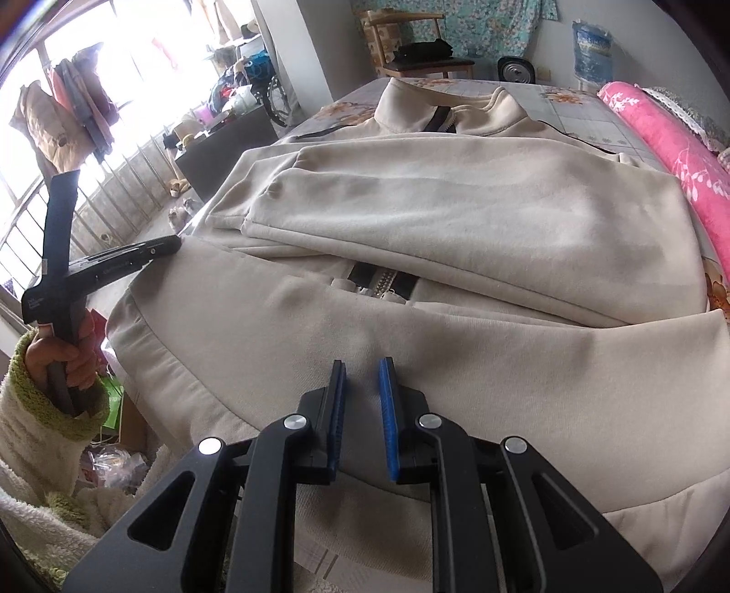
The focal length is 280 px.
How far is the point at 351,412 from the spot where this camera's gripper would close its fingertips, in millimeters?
19

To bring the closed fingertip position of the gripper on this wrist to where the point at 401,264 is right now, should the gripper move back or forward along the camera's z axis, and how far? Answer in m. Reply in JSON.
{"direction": "forward", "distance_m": 0.025}

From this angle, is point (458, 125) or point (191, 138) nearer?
point (458, 125)

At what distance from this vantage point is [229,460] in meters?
0.07

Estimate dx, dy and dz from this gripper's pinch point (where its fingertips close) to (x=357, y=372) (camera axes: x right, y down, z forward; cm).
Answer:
(-0.3, -0.5, -0.6)

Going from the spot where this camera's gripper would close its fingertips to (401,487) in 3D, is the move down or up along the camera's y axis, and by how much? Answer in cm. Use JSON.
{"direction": "down", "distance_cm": 3.7}

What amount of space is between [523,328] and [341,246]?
0.11 meters

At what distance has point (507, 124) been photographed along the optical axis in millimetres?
221

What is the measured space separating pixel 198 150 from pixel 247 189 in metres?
1.31

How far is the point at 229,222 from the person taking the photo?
22.6cm

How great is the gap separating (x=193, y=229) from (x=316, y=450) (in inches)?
10.87

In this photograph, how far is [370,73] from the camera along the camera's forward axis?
149.9 cm

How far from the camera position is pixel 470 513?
0.04m

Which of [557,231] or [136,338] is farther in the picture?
[136,338]

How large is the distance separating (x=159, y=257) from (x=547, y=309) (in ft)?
1.03

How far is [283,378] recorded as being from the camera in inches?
5.21

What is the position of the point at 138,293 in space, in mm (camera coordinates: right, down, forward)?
(-214, -9, 206)

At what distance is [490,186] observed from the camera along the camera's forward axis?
0.561ft

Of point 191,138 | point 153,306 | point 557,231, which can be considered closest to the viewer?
point 557,231

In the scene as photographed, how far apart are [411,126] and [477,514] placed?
0.32 metres

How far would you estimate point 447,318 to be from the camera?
124mm

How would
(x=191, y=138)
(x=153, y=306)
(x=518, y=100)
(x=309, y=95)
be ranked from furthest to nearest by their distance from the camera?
(x=309, y=95)
(x=191, y=138)
(x=518, y=100)
(x=153, y=306)

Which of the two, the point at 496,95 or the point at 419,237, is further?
the point at 496,95

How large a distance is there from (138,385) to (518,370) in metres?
0.23

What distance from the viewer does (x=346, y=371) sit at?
121mm

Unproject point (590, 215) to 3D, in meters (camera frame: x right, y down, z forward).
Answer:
(0.148, -0.056, 0.130)

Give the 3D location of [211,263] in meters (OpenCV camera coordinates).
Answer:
(-0.123, -0.031, 0.205)
